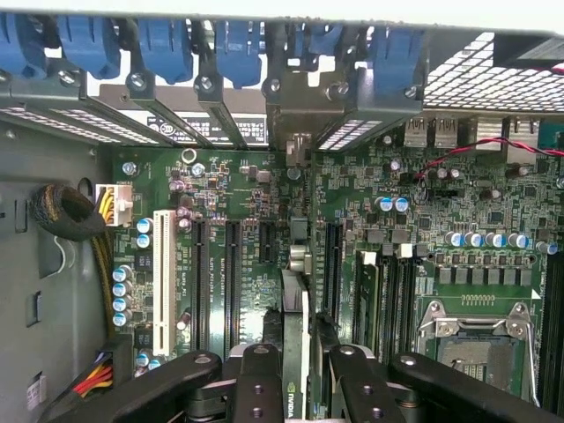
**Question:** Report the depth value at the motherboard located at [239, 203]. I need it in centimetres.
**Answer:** ~21.4 cm

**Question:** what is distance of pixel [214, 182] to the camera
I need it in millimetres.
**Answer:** ~212 mm

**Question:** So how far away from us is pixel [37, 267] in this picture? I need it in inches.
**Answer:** ~6.2 in

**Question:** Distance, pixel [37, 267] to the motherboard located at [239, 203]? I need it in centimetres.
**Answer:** ~10.8 cm

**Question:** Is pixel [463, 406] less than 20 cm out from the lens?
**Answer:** yes

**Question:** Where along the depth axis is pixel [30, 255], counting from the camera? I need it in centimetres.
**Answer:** ~15.3 cm

